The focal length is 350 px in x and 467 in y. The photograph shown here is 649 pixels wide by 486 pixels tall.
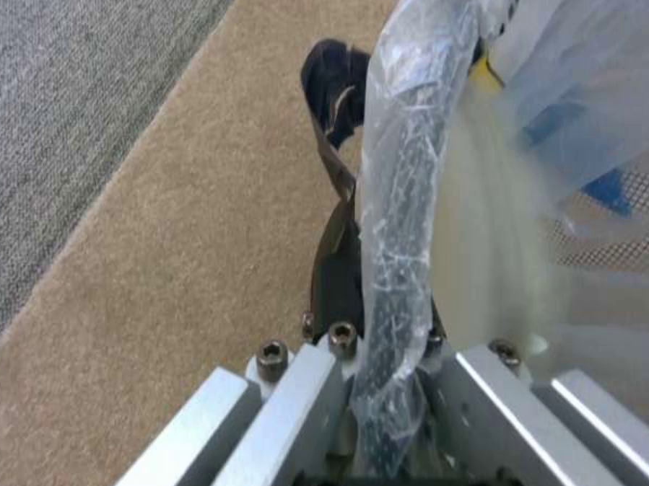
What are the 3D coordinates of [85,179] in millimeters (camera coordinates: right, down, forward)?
(-248, -50, 367)

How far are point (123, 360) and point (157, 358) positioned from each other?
3.0cm

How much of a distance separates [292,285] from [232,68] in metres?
0.208

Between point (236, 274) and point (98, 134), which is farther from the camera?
point (98, 134)

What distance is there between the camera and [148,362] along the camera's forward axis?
0.314 metres

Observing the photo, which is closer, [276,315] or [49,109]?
[276,315]

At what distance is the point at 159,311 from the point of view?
327 millimetres

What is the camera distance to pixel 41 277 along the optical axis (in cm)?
33.6

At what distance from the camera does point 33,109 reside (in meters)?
0.386

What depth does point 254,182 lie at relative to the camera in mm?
368

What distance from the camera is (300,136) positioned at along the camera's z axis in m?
0.388

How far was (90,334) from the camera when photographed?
0.318 m

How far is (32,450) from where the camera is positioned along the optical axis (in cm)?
29.0

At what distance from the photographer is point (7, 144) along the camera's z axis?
37.3 cm

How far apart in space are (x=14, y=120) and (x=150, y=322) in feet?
0.783

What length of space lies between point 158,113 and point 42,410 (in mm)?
238

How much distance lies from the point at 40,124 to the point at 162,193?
0.155 metres

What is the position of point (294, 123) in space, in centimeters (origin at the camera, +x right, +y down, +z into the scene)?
(-3.2, -9.9, 39.1)

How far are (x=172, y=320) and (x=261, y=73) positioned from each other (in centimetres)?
22.7

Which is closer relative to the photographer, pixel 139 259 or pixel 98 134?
pixel 139 259

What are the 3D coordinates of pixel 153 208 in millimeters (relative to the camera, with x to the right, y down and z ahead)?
(-171, -26, 355)
